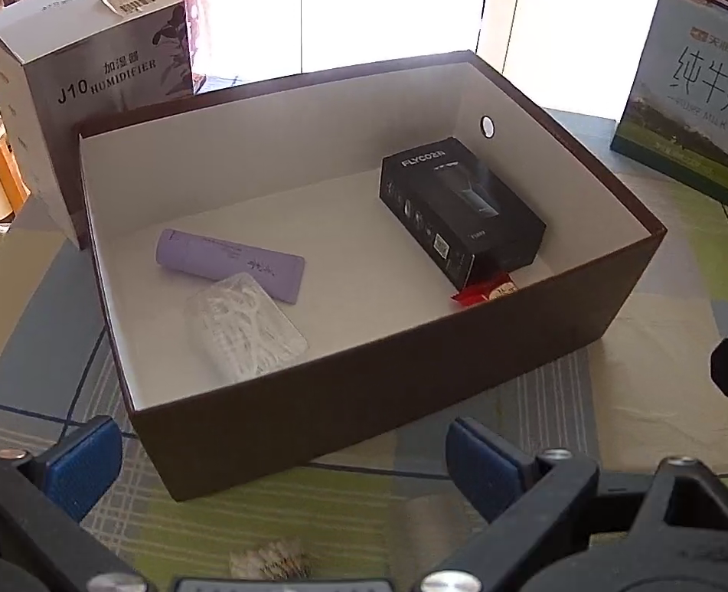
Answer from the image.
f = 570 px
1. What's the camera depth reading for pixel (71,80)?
0.336 meters
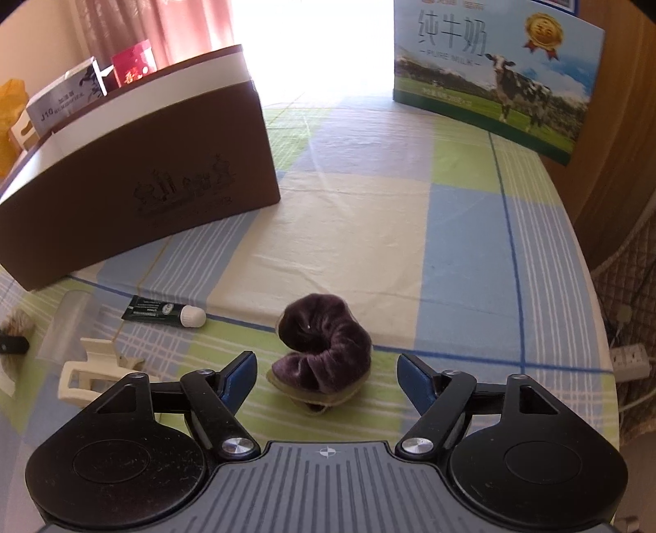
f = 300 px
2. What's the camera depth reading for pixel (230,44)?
1.034 meters
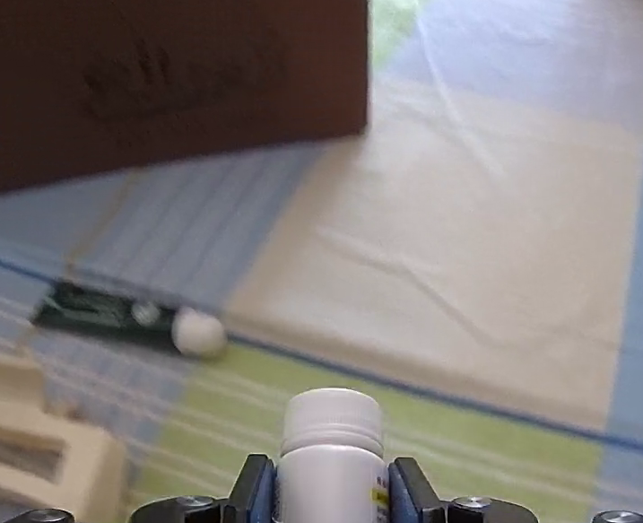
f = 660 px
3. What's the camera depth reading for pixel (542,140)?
0.311 meters
